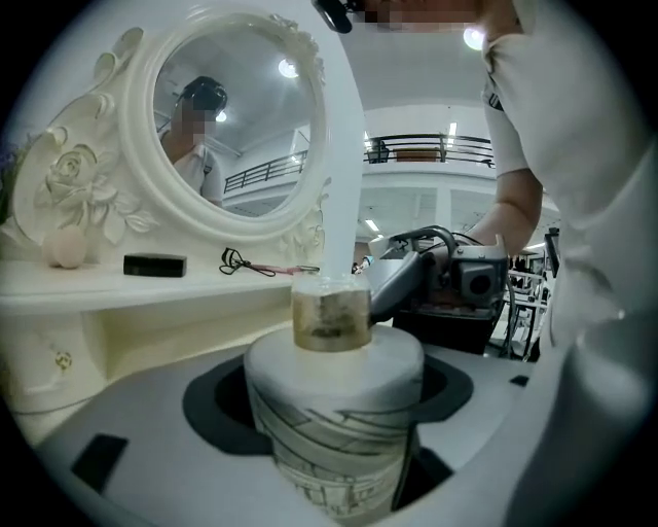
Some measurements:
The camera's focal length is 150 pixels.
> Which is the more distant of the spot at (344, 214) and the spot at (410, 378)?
I'd go with the spot at (344, 214).
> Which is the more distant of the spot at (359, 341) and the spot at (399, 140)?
I'd go with the spot at (399, 140).
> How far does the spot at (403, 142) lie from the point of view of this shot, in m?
Estimated at 2.7 m.
